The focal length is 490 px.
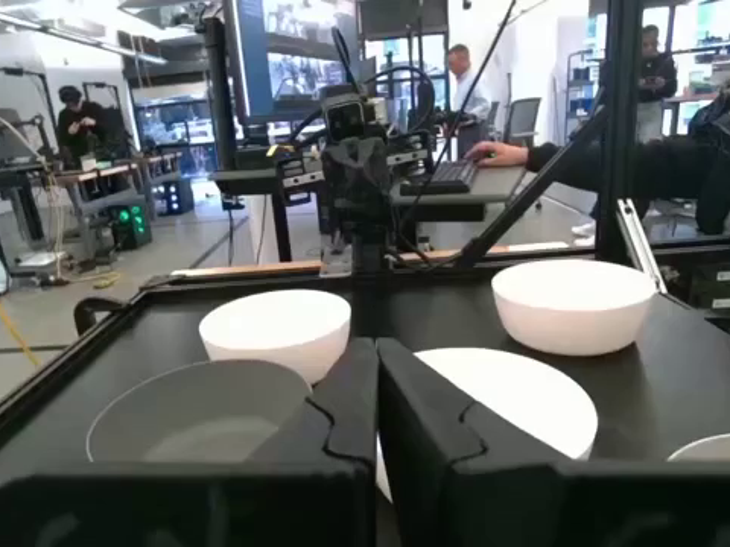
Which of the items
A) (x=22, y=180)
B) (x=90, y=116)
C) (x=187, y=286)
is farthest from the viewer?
(x=90, y=116)

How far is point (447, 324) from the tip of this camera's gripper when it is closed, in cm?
53.4

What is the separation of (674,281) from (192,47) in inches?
234.92

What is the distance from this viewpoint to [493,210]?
3.887ft

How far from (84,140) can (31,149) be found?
533 millimetres

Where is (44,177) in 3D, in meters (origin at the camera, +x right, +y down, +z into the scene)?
(-3.029, -0.916, 4.438)

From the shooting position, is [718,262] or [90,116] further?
[90,116]

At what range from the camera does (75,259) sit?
462.9 centimetres

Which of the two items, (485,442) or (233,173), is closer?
(485,442)

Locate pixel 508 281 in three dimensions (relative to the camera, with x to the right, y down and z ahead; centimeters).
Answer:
(16.9, 1.0, 59.5)

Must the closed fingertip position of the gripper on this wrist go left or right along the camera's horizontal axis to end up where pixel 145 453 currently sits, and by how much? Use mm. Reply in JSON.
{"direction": "left", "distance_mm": 182}

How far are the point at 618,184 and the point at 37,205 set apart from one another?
17.882ft

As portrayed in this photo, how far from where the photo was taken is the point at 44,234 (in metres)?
4.754

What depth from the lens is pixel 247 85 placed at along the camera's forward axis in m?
1.229

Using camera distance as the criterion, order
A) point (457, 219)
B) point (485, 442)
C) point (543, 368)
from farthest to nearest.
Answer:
1. point (457, 219)
2. point (543, 368)
3. point (485, 442)

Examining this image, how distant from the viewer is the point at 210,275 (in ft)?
2.795

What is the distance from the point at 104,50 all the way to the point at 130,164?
4.275 ft

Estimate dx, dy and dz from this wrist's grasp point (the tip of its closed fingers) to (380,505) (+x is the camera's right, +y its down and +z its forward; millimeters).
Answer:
(8, 140, 230)

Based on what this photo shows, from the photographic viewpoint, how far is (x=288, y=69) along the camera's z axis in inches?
53.99

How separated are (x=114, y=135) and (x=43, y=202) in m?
1.007

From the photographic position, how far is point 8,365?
2.714 metres

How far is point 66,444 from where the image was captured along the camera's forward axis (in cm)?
43.1

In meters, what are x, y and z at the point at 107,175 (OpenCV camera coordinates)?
(-2.736, -1.042, 5.036)

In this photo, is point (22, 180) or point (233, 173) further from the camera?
point (22, 180)

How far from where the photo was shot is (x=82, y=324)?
0.726m

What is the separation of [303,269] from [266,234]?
4.202 feet

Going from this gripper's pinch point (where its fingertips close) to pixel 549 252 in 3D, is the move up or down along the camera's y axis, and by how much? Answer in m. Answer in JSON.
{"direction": "up", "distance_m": 0.054}
